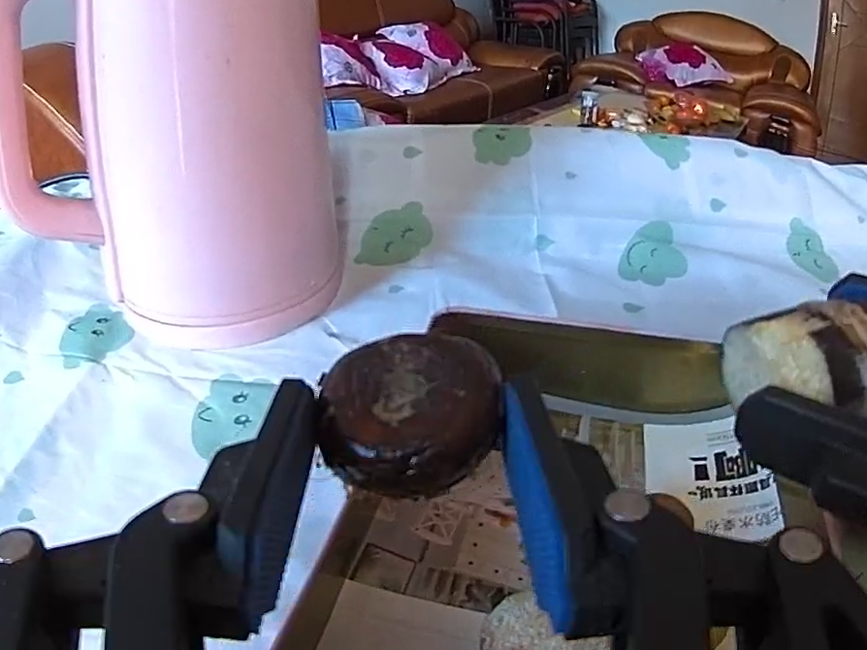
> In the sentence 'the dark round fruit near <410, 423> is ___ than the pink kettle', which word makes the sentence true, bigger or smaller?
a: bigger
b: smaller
b
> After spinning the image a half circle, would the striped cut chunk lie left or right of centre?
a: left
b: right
a
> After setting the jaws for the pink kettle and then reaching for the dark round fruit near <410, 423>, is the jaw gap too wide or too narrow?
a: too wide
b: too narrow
a
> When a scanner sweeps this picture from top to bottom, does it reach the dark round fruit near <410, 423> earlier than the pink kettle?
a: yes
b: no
b
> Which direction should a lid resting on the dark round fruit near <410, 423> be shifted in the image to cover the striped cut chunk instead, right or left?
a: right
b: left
a
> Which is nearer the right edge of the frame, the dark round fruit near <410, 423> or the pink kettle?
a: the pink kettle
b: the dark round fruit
b
